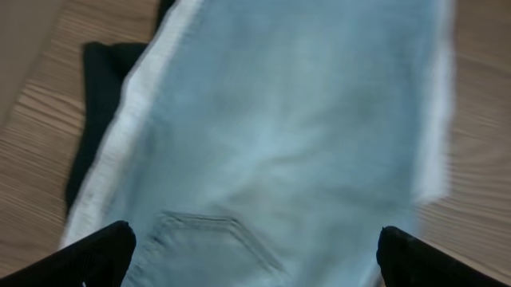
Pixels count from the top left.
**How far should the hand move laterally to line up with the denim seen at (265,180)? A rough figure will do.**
right by 9mm

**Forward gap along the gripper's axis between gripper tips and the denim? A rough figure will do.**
125mm

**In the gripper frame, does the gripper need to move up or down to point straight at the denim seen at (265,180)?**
down

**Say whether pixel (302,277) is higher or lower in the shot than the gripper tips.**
lower

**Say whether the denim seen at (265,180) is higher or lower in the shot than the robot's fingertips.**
higher

